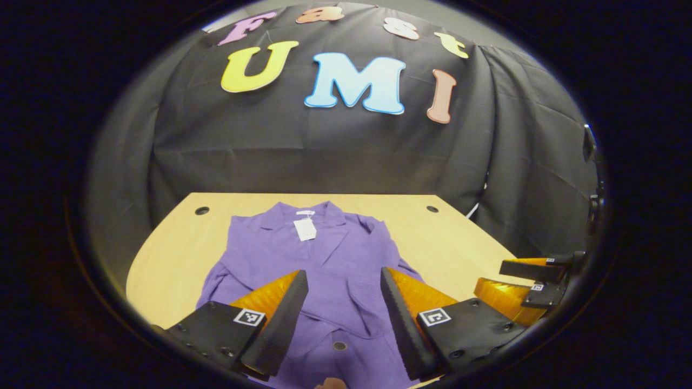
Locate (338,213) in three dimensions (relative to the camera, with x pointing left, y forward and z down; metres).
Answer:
(0.023, 0.549, 0.057)

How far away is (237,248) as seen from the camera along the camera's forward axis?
323 millimetres

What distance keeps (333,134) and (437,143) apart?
49.2cm

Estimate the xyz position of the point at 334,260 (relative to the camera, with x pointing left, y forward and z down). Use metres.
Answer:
(0.025, 0.373, 0.163)

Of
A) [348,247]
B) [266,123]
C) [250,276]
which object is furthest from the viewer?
[266,123]

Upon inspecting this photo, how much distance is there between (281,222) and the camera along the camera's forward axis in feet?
1.566

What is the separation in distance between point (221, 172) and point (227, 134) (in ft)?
0.634

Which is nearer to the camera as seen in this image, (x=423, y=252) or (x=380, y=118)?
(x=423, y=252)

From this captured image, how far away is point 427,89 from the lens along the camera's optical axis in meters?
0.561

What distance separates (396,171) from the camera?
75.0 centimetres

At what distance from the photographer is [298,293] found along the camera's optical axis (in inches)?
3.99

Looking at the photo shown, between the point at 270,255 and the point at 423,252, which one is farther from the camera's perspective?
the point at 423,252

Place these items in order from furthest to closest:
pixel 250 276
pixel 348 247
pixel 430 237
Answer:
1. pixel 430 237
2. pixel 348 247
3. pixel 250 276

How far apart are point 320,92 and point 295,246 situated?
0.620 meters

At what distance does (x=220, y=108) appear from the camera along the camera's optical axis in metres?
0.510

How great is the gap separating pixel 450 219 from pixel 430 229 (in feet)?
0.545

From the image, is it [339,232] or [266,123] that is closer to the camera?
[339,232]

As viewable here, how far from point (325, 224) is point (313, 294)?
0.887ft

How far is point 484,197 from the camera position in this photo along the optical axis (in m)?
0.744

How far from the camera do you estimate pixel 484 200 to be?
0.744 m

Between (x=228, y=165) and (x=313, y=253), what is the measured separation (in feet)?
1.901

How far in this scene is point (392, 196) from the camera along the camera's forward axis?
30.04 inches

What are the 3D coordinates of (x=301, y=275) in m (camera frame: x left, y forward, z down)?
(0.035, 0.122, 0.070)
